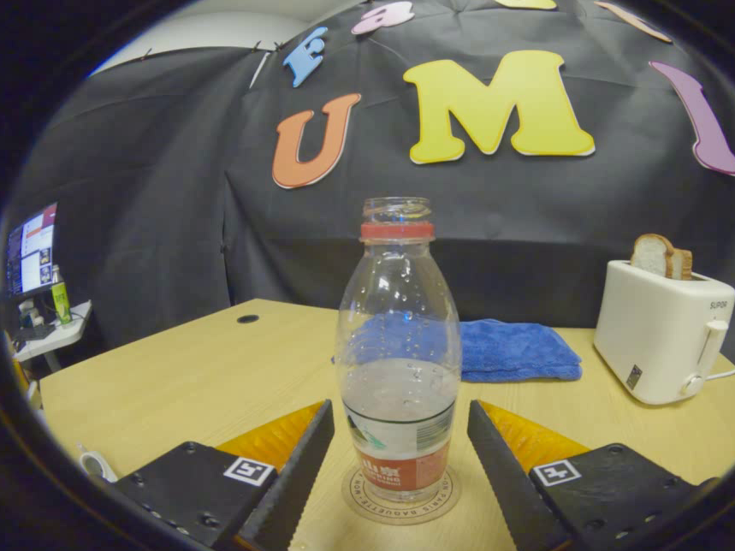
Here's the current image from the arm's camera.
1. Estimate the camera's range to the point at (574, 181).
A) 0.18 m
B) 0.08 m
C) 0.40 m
C) 0.40 m
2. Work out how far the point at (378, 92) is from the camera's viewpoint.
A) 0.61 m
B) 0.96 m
A) 0.61 m
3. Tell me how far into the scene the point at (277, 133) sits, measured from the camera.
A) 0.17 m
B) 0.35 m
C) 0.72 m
C) 0.72 m
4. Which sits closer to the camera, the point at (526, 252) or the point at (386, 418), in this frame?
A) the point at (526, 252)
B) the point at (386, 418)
B) the point at (386, 418)
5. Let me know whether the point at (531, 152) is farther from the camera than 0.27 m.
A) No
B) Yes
B) Yes
